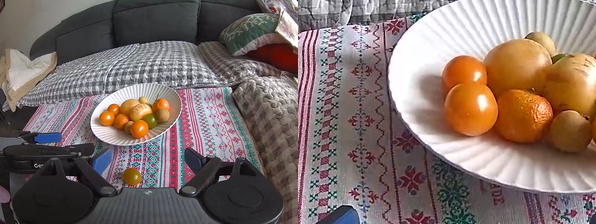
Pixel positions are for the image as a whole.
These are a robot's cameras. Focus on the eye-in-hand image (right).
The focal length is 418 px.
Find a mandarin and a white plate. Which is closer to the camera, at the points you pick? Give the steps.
Mandarin: pixel (524, 116), depth ≈ 25.6 cm
White plate: pixel (425, 37), depth ≈ 31.6 cm
Comparison: 25.6 < 31.6
Closer to the camera: mandarin
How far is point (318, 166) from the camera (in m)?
0.259
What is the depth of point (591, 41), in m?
0.338
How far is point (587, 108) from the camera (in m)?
0.264
